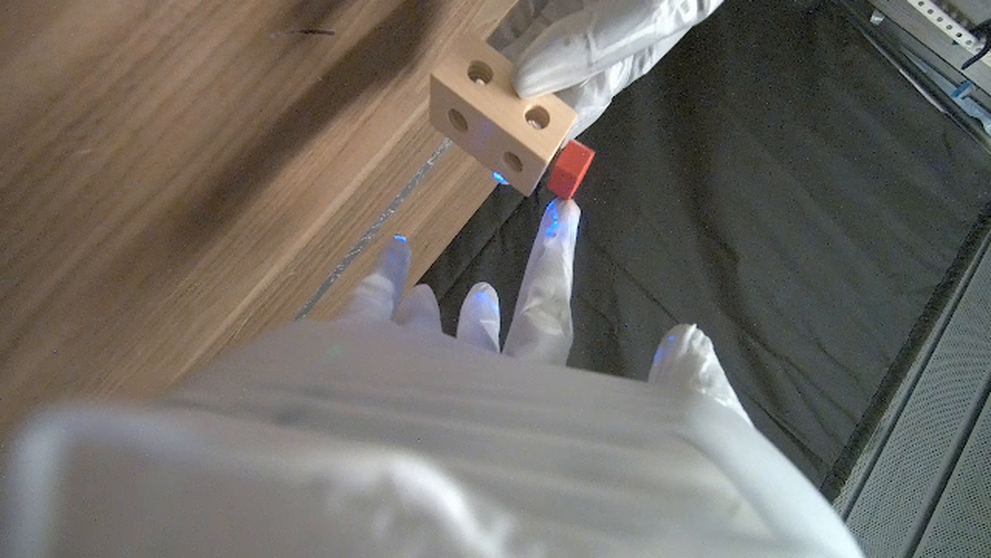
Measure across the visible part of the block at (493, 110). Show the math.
Real size ≈ 5.0 cm
Endpoints: (437, 67), (552, 155)
Size in pixels = √((552 - 437)² + (155 - 67)²) = 145 px
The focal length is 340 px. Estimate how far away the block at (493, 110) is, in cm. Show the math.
Distance = focal length · real size / size in pixels = 340 · 5.0 / 145 = 11.7 cm
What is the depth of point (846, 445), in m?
0.643
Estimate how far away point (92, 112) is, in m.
0.134
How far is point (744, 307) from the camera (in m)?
0.661
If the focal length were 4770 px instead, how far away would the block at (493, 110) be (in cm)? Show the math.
Distance = focal length · real size / size in pixels = 4770 · 5.0 / 145 = 164.5 cm
